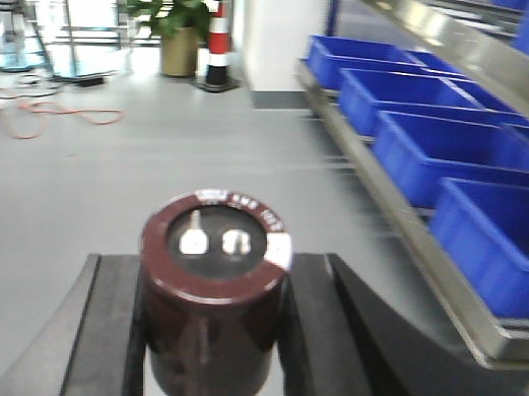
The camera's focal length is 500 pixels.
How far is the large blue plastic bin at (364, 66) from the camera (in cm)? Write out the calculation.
Actual span ≈ 49.7 cm
Endpoints: (307, 60), (419, 72)
Span in pixels = √((419 - 307)² + (72 - 60)²) = 113 px
Depth = focal length · actual span / span in pixels = 500 · 49.7 / 113 = 219.9 cm
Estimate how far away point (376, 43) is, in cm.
239.5
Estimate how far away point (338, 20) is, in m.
2.549
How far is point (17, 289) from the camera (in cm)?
157.2
